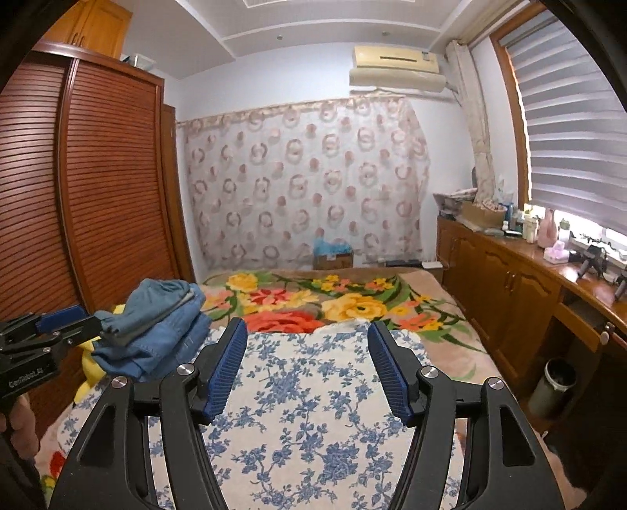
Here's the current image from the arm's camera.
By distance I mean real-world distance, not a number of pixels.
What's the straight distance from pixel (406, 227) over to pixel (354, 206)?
0.53 metres.
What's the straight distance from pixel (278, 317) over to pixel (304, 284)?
0.37 metres.
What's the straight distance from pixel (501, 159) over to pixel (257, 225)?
2.26 metres.
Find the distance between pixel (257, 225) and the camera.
2.22 metres.
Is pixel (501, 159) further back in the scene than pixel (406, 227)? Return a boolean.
False
